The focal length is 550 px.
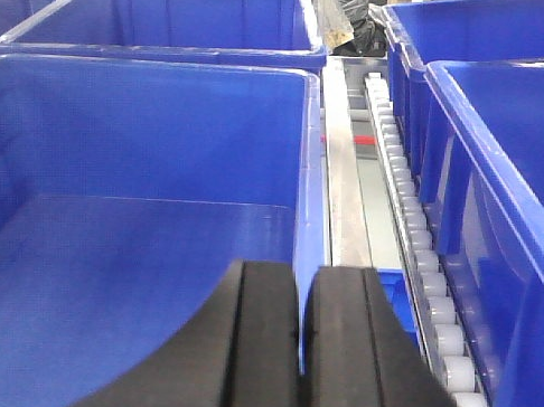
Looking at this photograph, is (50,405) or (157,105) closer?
(50,405)

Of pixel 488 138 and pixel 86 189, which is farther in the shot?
pixel 86 189

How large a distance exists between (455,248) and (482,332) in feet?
0.344

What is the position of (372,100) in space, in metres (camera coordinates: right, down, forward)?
(0.177, -0.183, 0.966)

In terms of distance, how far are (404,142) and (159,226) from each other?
0.382m

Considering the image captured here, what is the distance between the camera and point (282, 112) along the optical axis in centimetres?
56.6

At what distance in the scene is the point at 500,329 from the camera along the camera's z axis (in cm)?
39.6

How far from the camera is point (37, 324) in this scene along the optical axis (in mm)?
467

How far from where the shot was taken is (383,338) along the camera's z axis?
94mm

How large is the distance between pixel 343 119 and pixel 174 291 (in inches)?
17.17

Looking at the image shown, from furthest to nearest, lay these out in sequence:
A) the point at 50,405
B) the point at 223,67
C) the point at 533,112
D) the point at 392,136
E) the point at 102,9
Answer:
1. the point at 102,9
2. the point at 392,136
3. the point at 533,112
4. the point at 223,67
5. the point at 50,405

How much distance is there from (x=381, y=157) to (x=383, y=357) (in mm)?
735

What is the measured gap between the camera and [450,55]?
915 millimetres

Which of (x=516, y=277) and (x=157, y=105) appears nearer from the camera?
(x=516, y=277)

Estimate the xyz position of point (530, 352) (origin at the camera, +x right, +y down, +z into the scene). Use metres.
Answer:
(0.158, 0.091, 0.340)

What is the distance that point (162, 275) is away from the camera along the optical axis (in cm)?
52.4

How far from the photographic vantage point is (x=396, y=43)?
712 mm

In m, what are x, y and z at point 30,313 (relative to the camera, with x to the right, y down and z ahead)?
(-0.201, 0.092, 0.478)

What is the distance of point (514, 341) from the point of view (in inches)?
13.97

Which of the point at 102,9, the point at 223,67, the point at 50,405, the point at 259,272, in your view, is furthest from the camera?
the point at 102,9

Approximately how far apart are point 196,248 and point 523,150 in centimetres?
37.7

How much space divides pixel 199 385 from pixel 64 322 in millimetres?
433

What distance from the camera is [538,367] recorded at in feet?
1.078
